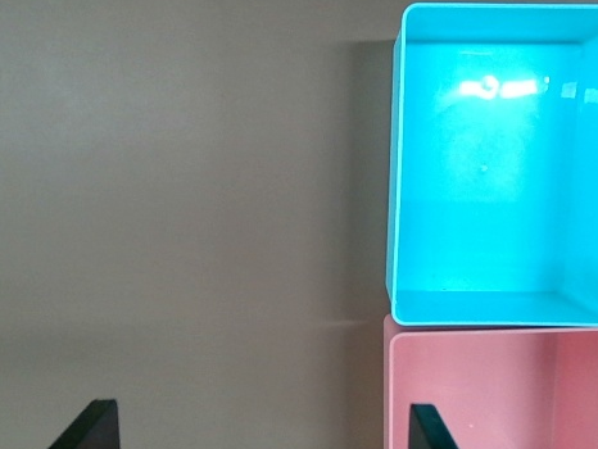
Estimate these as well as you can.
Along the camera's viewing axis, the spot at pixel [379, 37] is 578 mm out.
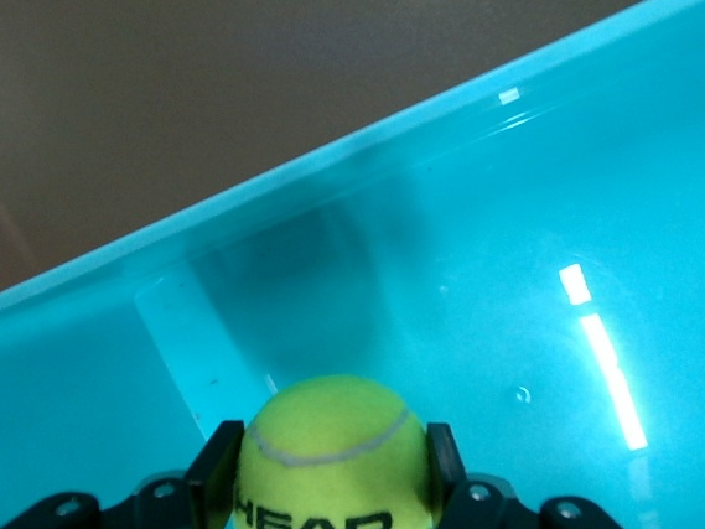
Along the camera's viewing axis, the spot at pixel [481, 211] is 195 mm out.
